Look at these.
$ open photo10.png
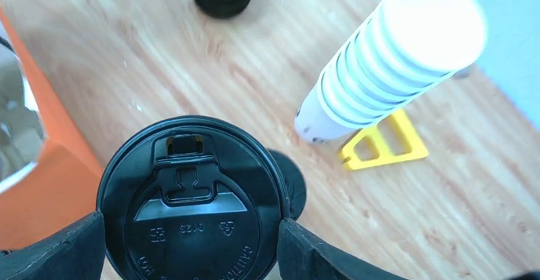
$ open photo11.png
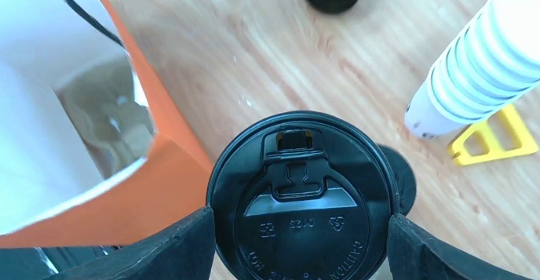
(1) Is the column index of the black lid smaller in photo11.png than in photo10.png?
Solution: no
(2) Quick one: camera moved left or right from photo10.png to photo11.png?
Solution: left
